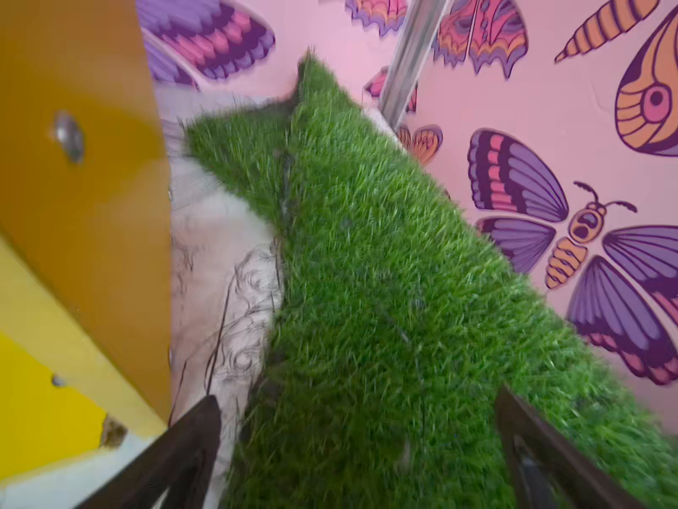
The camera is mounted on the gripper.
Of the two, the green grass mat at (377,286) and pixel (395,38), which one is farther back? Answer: Pixel (395,38).
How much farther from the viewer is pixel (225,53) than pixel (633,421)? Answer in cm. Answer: 22.1 cm.
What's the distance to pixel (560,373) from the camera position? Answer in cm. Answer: 15.7 cm.
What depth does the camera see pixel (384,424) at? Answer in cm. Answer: 16.5 cm.
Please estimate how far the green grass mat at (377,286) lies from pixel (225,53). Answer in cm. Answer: 35.3 cm.
